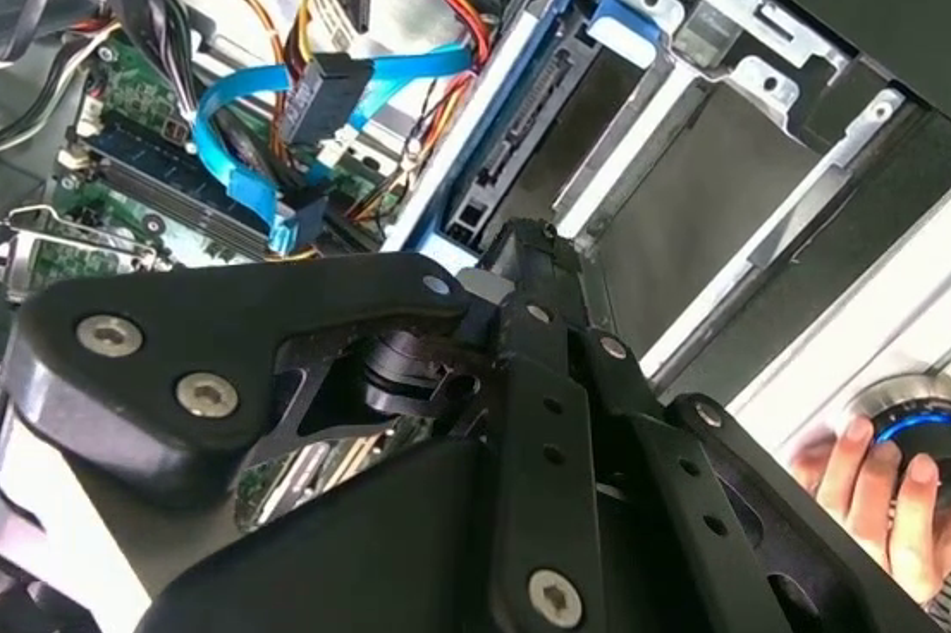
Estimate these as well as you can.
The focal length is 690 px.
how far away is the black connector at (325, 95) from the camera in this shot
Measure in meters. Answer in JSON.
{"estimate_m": 0.146}
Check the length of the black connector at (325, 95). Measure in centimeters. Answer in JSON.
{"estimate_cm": 2.3}
